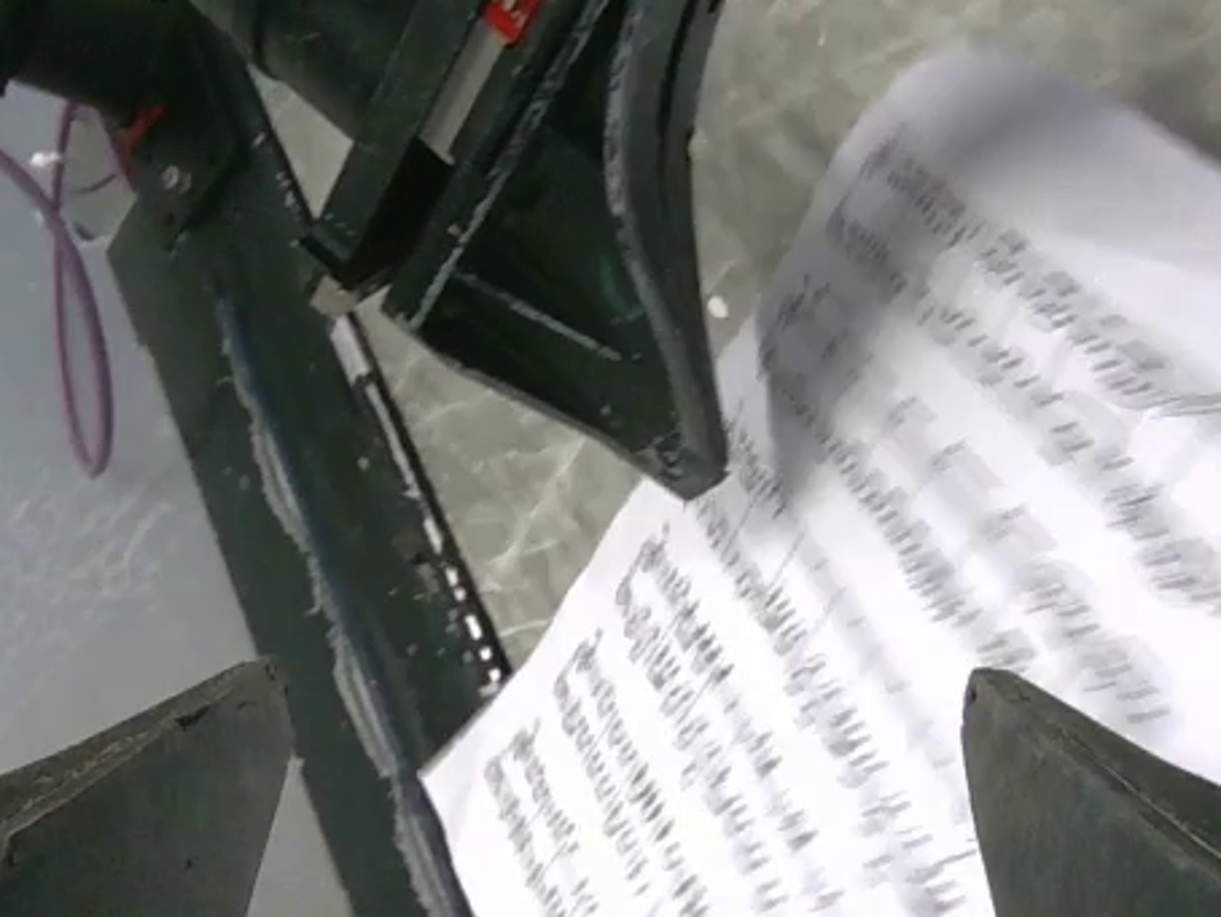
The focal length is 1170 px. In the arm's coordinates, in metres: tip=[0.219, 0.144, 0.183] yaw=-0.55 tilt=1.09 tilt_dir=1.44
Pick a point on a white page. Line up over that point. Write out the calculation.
White page: at (1160, 428)
Where the gripper would land: (1064, 663)
Error right in the picture ~ 0.026 m
Error up in the picture ~ 0.053 m
Picture right, in the arm's axes = (cos(yaw), sin(yaw)) = (cos(-0.55), sin(-0.55)) = (0.853, -0.523)
Picture up, in the arm's axes = (-sin(yaw), cos(yaw)) = (0.523, 0.853)
Move = error right * picture right + error up * picture up = 0.026 * (0.853, -0.523) + 0.053 * (0.523, 0.853) = (0.050, 0.032) m
Goal = tip + move = (0.219, 0.144) + (0.050, 0.032) = (0.269, 0.176) m
Length of the move = sqrt(0.050**2 + 0.032**2) = 0.059 m
Already lined up (within 0.02 m)? 0.059 >= 0.02, so no
